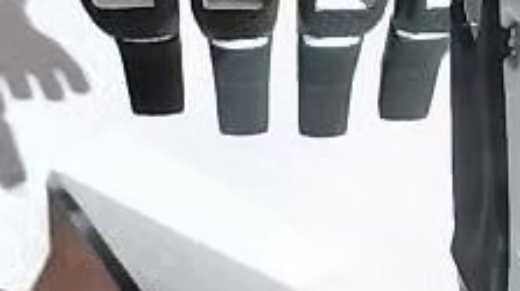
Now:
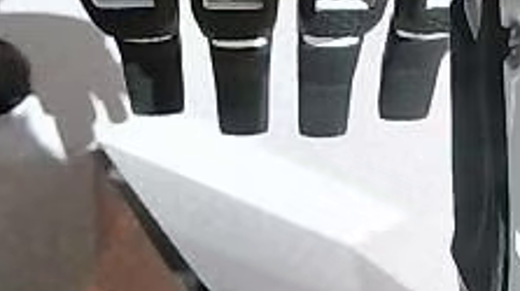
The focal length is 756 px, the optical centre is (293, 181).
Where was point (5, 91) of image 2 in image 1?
out of view
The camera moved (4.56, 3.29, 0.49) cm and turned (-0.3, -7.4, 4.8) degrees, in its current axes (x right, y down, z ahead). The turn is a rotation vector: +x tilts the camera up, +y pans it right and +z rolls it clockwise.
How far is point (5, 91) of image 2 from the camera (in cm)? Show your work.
Match in image 1: out of view, so can't triangulate
Estimated depth ~ 59.9 cm
